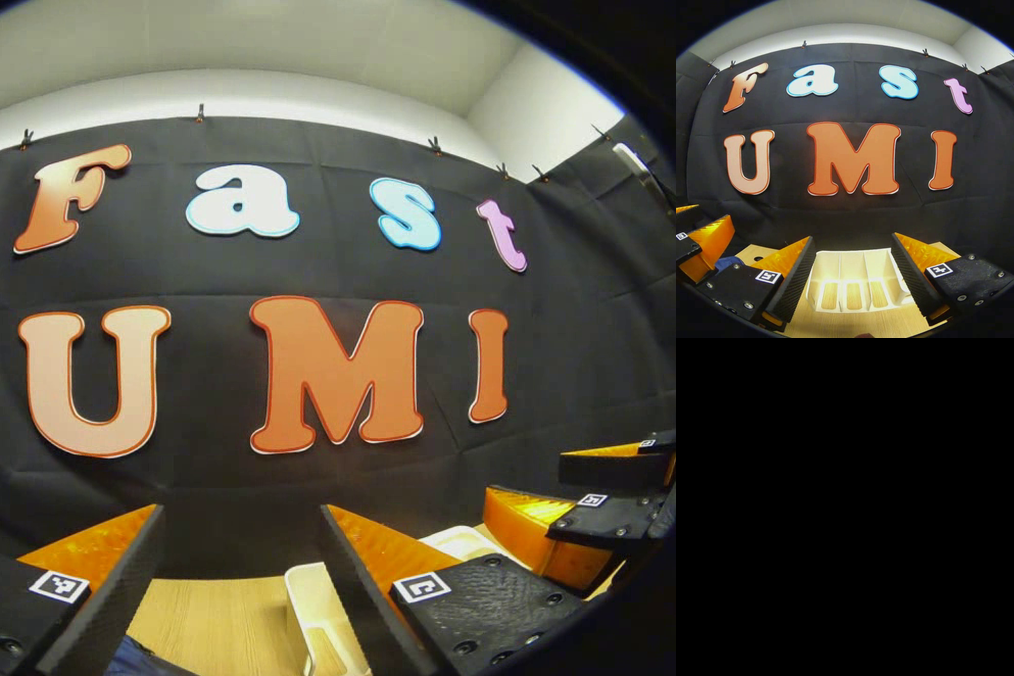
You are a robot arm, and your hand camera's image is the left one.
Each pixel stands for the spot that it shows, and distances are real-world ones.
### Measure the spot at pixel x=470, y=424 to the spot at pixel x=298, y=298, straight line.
Around 511 millimetres.

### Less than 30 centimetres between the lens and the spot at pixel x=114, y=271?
no

